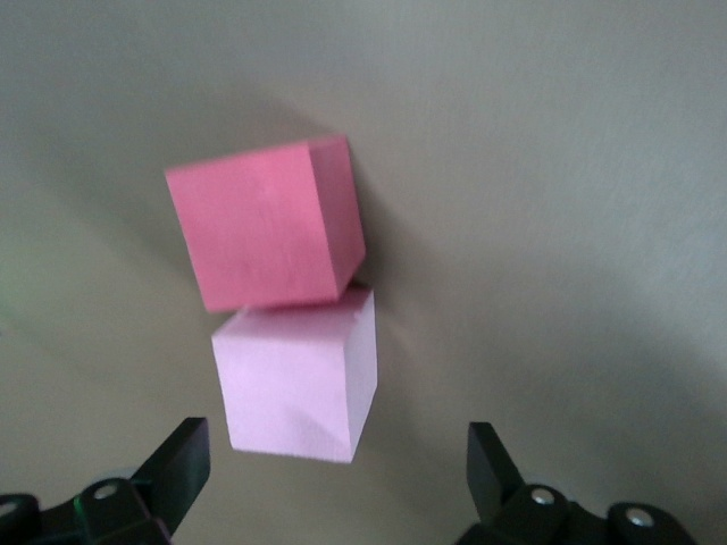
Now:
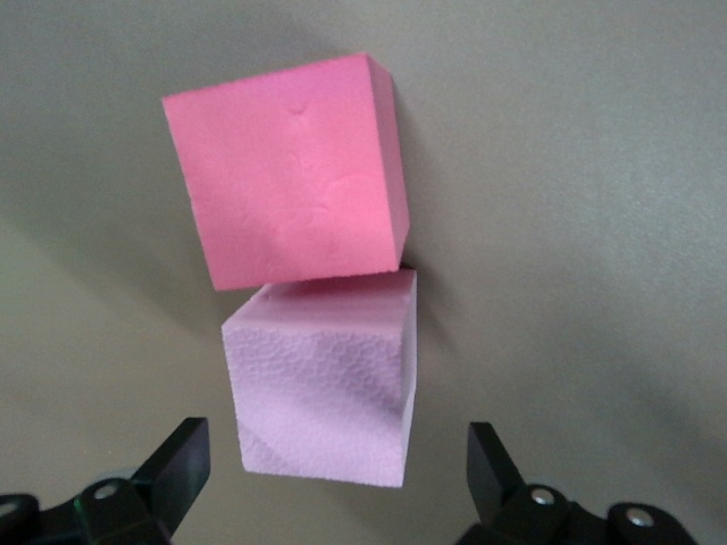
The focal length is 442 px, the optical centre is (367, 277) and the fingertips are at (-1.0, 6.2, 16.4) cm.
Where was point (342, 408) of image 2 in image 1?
[303, 402]
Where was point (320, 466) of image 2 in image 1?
[289, 445]
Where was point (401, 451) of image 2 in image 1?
[350, 433]
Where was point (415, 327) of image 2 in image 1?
[372, 329]
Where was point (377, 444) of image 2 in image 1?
[331, 429]
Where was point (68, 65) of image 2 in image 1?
[96, 125]
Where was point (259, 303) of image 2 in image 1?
[242, 318]
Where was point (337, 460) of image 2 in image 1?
[302, 440]
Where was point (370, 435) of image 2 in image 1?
[325, 422]
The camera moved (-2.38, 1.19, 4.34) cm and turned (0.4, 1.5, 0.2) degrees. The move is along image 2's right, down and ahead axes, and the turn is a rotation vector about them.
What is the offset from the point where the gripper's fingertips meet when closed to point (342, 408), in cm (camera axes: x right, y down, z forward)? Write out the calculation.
Same point in image 1: (303, 402)
Lens distortion: small
With the camera's turn undone = (303, 402) rotated by (-0.4, -1.5, -0.2) degrees = (291, 406)
Shift in x = 291 − 342 = -51 px
Pixels from centre = 291 − 367 = -76 px
Depth = (focal length × move right − pixels from centre × move ahead) / shift = (442 × (-2.38) − (-76) × 4.34) / (-51) = (-1051.96 − (-329.84)) / (-51) = -722.12 / (-51) = 14.2 cm
Right of the camera = (x − centre x) × depth / focal length = (342 − 367) × 14.2 / 442 = -0.8 cm
Down from the camera = (y − centre y) × depth / focal length = (408 − 277) × 14.2 / 442 = 4.2 cm
Offset = (right, down, depth) − fingertips = (-0.8, 4.2, 14.2) − (-1.0, 6.2, 16.4) = (0.2, -2.0, -2.2) cm
Between the fingers? no
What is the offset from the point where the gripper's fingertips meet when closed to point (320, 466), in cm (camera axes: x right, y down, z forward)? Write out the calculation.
Same point in image 1: (289, 445)
Lens distortion: small
With the camera's turn undone = (289, 445) rotated by (-0.4, -1.5, -0.2) degrees = (277, 450)
Shift in x = 277 − 320 = -43 px
Pixels from centre = 277 − 367 = -90 px
Depth = (focal length × move right − pixels from centre × move ahead) / shift = (442 × (-2.38) − (-90) × 4.34) / (-43) = (-1051.96 − (-390.6)) / (-43) = -661.36 / (-43) = 15.4 cm
Right of the camera = (x − centre x) × depth / focal length = (320 − 367) × 15.4 / 442 = -1.6 cm
Down from the camera = (y − centre y) × depth / focal length = (466 − 277) × 15.4 / 442 = 6.6 cm
Offset = (right, down, depth) − fingertips = (-1.6, 6.6, 15.4) − (-1.0, 6.2, 16.4) = (-0.6, 0.4, -1.0) cm
Between the fingers? yes
